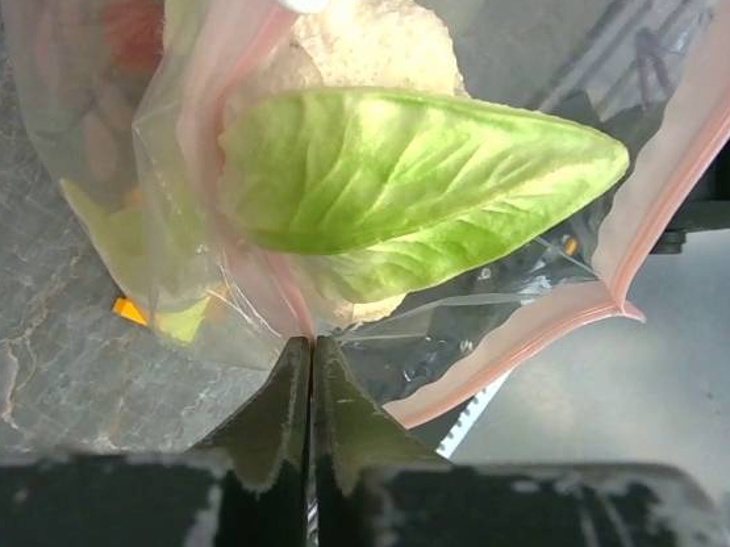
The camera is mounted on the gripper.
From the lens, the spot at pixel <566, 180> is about 0.12 m away.
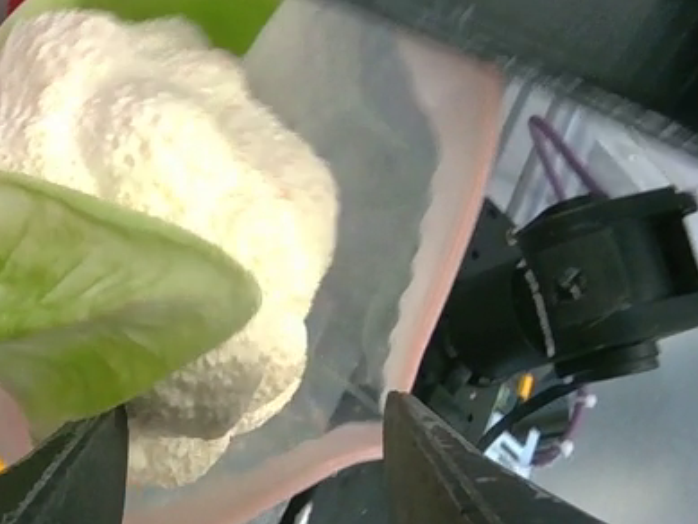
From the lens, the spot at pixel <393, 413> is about 0.13 m away.
